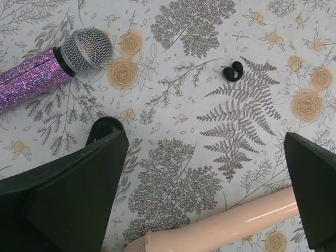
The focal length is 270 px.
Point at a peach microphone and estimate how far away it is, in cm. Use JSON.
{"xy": [236, 221], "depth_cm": 30.0}
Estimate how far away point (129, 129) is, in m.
0.336
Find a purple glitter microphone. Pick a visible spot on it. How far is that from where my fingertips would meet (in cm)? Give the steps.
Where the fingertips would meet: pixel (204, 138), depth ≈ 14.9 cm
Purple glitter microphone: pixel (5, 92), depth ≈ 30.2 cm
Forward = object depth - fingertip depth = 30.2 - 14.9 = 15.3 cm
Right of the fingertips ≈ -22.8 cm
Down from the fingertips ≈ -3.2 cm
Distance = sqrt(forward^2 + right^2 + down^2) = sqrt(15.3^2 + (-22.8)^2 + (-3.2)^2) = 27.6 cm
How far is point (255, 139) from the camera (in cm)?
33.8
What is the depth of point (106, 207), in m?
0.121
